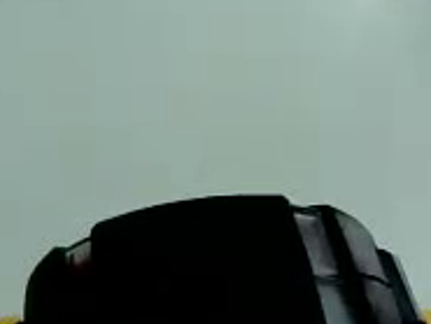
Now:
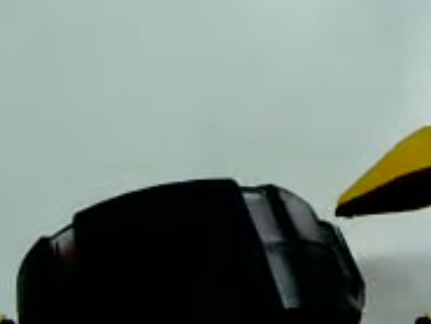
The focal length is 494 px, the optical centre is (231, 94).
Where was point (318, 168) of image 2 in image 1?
[368, 191]
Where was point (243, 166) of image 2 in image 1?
[292, 184]
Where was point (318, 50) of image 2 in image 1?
[380, 67]
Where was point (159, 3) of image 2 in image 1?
[220, 6]
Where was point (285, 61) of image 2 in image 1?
[346, 77]
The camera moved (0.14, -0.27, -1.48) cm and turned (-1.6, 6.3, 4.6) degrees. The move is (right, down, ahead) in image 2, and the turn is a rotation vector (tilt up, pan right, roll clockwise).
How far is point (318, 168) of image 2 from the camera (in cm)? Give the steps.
In image 1: (368, 191)
Lens distortion: too large to triangulate
Depth ≈ 26.0 cm
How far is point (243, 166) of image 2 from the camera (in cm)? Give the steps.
In image 1: (292, 184)
Lens distortion: small
Without the rotation = (292, 184) rotated by (1.6, -6.3, -4.6) degrees = (244, 166)
Disparity in x = 244 − 243 = 1 px, too small to triangulate
Depth ≈ 24.3 cm
